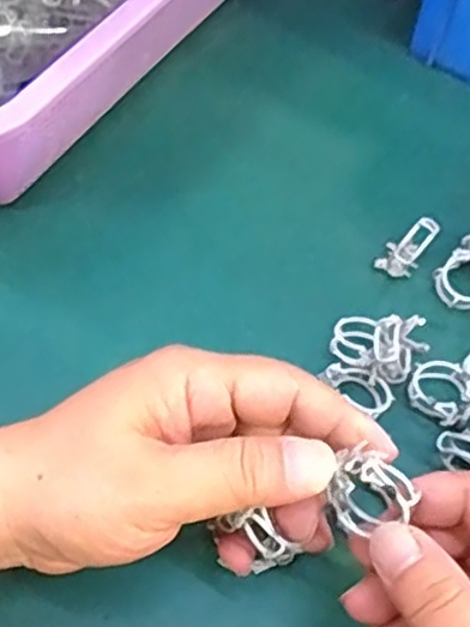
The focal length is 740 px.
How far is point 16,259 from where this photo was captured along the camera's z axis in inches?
13.96

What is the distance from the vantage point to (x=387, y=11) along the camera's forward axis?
476 millimetres

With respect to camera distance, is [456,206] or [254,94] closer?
[456,206]

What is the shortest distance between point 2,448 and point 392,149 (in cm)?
27.3

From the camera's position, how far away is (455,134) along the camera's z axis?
16.45 inches

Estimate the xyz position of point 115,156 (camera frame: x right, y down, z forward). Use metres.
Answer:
(-0.063, -0.082, 0.392)

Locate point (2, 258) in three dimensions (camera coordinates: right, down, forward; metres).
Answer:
(-0.113, -0.027, 0.354)

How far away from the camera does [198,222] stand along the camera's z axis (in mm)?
376

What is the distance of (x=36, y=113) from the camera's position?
29.8cm

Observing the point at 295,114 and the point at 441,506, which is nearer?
the point at 441,506

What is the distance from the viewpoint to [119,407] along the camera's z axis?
21.9 centimetres

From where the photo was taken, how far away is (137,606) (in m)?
0.27

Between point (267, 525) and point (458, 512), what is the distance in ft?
0.19

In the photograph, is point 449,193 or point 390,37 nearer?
point 449,193

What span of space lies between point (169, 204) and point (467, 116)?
173 mm

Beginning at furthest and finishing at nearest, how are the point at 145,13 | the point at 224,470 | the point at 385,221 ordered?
the point at 385,221
the point at 145,13
the point at 224,470

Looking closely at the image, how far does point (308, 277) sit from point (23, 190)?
14.6 cm

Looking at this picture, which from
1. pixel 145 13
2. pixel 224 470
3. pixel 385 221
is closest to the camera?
pixel 224 470

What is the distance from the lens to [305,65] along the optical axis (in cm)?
44.1

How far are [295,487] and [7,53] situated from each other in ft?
0.79

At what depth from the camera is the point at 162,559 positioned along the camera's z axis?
0.916ft

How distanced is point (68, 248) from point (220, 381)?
0.16 meters

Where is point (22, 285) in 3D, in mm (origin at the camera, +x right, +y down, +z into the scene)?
(-102, -13, 348)
